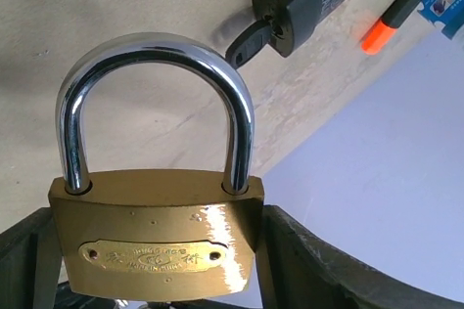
* **gripper opening for the padlock at column 159, row 226:** 5.4 centimetres.
* **camera-to-padlock at column 159, row 226 distance:** 12.5 centimetres.
